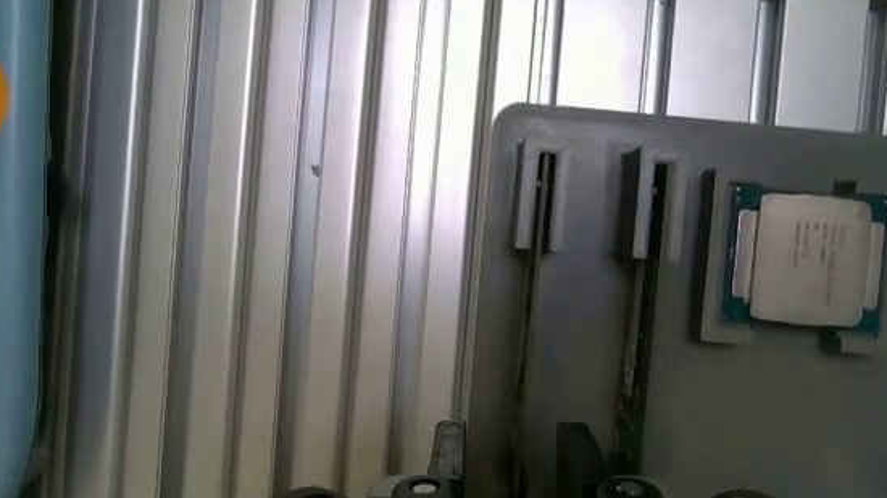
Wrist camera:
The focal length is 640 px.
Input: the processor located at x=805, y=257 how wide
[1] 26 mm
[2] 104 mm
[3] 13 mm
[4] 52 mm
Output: [4]
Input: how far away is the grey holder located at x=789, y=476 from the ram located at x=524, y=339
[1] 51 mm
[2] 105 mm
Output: [2]
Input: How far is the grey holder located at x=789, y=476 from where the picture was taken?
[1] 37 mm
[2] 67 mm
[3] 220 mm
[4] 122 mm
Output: [3]
